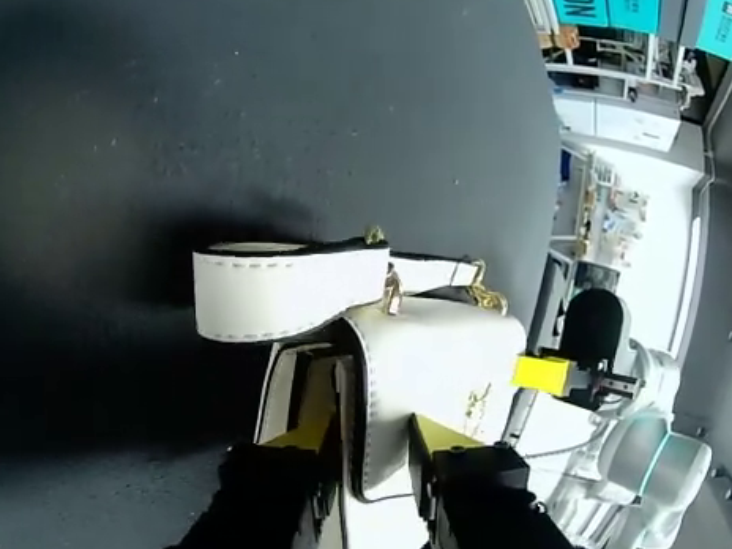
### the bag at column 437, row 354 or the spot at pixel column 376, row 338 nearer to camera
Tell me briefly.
The closer one is the spot at pixel column 376, row 338.

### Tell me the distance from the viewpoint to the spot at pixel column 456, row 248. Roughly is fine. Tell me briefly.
Maybe 228 millimetres.

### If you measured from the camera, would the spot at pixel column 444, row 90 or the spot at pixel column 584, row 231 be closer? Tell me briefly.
The spot at pixel column 444, row 90, I think.

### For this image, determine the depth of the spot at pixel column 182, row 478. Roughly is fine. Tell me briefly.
Its depth is about 86 millimetres.

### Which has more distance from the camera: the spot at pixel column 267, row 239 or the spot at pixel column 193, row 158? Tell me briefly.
That would be the spot at pixel column 267, row 239.

